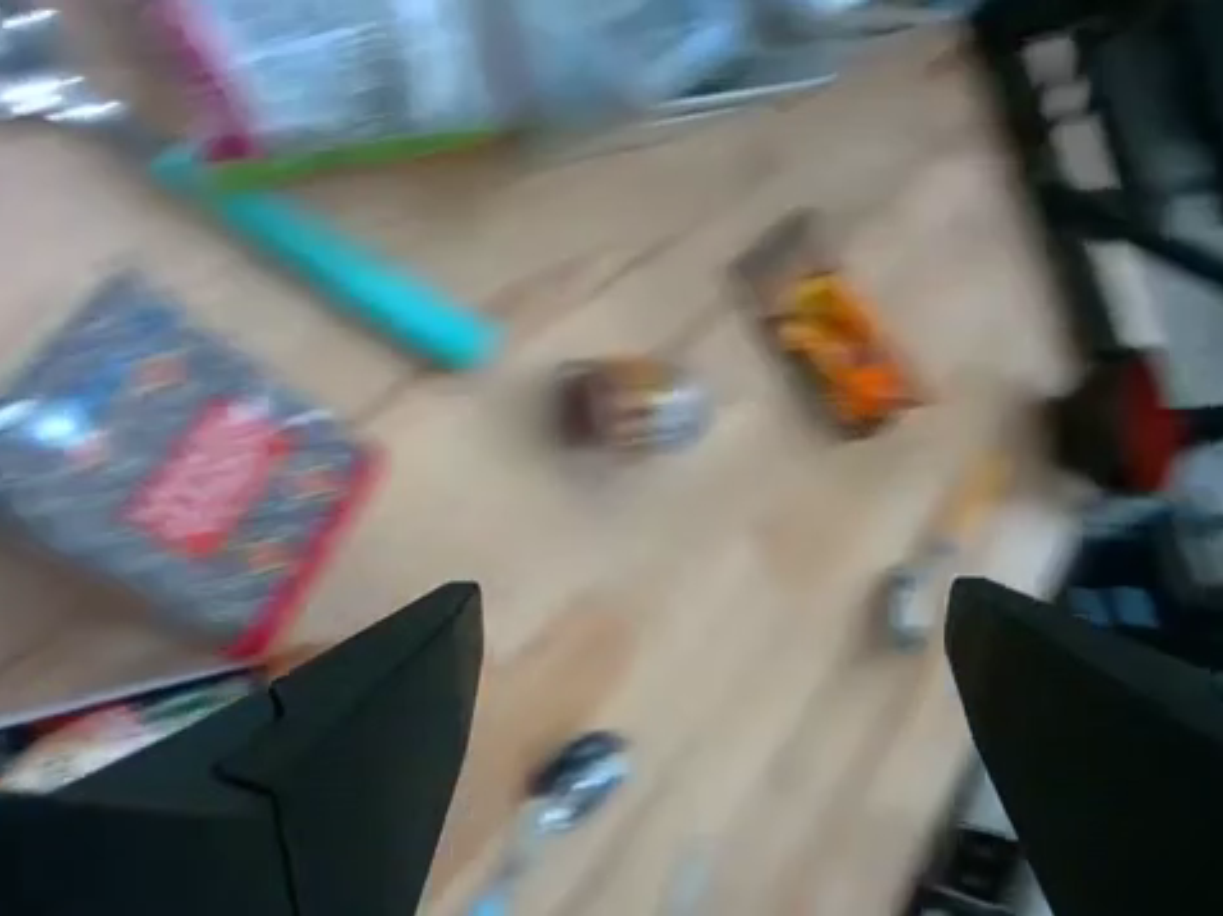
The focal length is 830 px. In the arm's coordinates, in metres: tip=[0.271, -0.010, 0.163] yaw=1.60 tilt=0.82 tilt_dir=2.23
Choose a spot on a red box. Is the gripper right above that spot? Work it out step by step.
Red box: at (154, 487)
Where the gripper would land: (281, 578)
Error right in the picture ≈ -0.042 m
Error up in the picture ≈ 0.023 m
Picture right, in the arm's axes = (cos(yaw), sin(yaw)) = (cos(1.60), sin(1.60)) = (-0.029, 1.000)
Picture up, in the arm's axes = (-sin(yaw), cos(yaw)) = (-1.000, -0.029)
Move = error right × picture right + error up × picture up = -0.042 × (-0.029, 1.000) + 0.023 × (-1.000, -0.029) = (-0.022, -0.043) m
Goal = tip + move = (0.271, -0.010) + (-0.022, -0.043) = (0.249, -0.053) m
Distance to move = √((-0.022)² + (-0.043)²) = 0.048 m
Lined up (within 0.02 m)? 0.048 ≥ 0.02, so no
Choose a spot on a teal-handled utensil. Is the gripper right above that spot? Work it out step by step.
Teal-handled utensil: at (344, 267)
Where the gripper would land: (281, 578)
Error right in the picture ≈ 0.013 m
Error up in the picture ≈ 0.097 m
Picture right, in the arm's axes = (cos(yaw), sin(yaw)) = (cos(1.60), sin(1.60)) = (-0.029, 1.000)
Picture up, in the arm's axes = (-sin(yaw), cos(yaw)) = (-1.000, -0.029)
Move = error right × picture right + error up × picture up = 0.013 × (-0.029, 1.000) + 0.097 × (-1.000, -0.029) = (-0.097, 0.010) m
Goal = tip + move = (0.271, -0.010) + (-0.097, 0.010) = (0.174, 0.000) m
Distance to move = √((-0.097)² + 0.010²) = 0.098 m
Lined up (within 0.02 m)? 0.098 ≥ 0.02, so no
